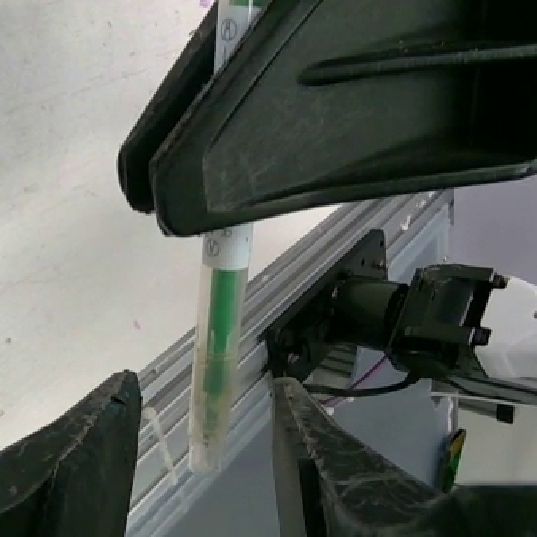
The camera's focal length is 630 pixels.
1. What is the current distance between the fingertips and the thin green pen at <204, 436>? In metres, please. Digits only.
0.012
